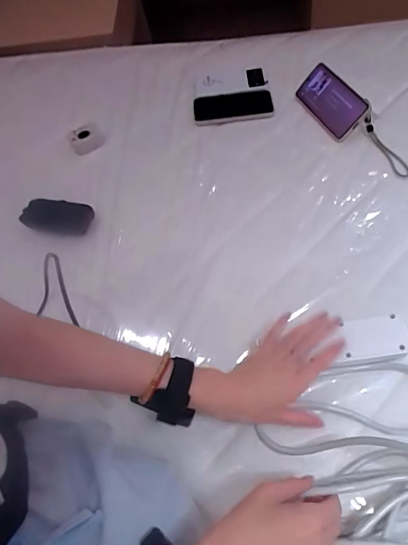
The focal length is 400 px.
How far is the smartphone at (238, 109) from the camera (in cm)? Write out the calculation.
Opposite edges: (193, 112), (272, 102)
Actual size parallel to the image plane ≈ 15.6 cm
Size in pixels = √((272 − 193)² + (112 − 102)²) = 80 px
Depth = focal length × actual size / size in pixels = 400 × 15.6 / 80 = 78.0 cm
